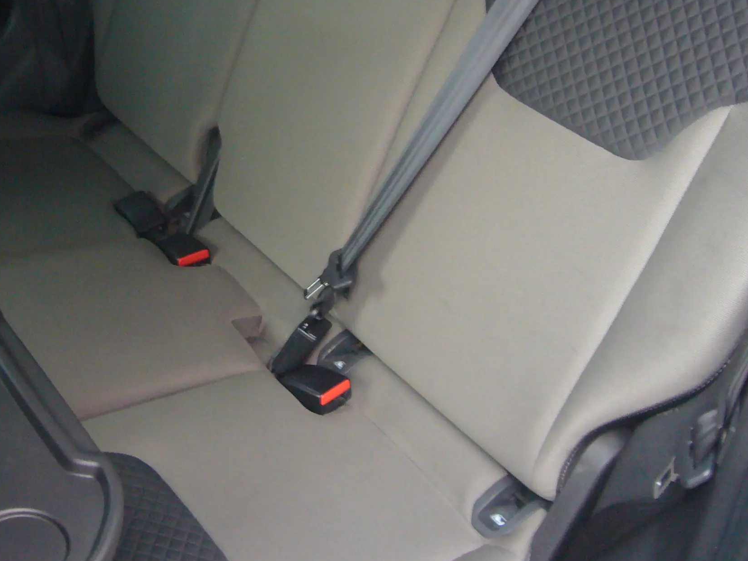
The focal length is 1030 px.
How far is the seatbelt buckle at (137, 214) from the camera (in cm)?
144.2
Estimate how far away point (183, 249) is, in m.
1.39
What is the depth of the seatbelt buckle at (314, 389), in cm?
117.5
